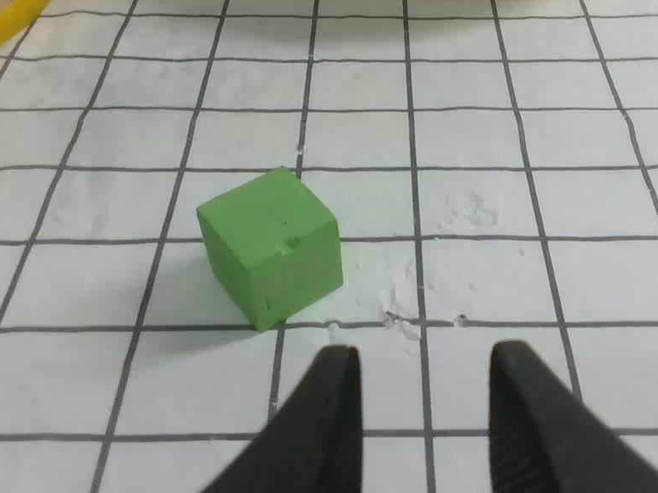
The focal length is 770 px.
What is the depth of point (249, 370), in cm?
25.0
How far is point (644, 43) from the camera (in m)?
0.391
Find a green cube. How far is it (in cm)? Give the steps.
Location: (272, 246)
Opposite edges: (242, 185), (307, 306)
Size in pixels = sqrt((307 - 242)^2 + (306 - 185)^2) = 137 px
True size: about 4.7 cm
Distance from the camera = focal length * true size / size in pixels = 770 * 4.7 / 137 = 26.4 cm
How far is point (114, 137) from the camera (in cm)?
33.4
